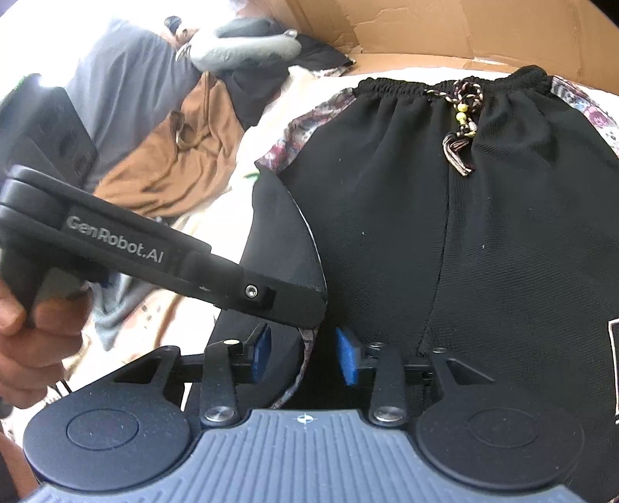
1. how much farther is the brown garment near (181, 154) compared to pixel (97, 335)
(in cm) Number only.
17.4
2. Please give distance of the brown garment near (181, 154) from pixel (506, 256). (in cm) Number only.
62.6
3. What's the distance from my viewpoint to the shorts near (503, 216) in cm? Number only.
19.9
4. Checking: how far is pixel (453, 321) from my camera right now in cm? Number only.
17.9
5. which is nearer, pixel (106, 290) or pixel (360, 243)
pixel (360, 243)
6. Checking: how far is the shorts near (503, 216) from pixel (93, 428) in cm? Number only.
27.1
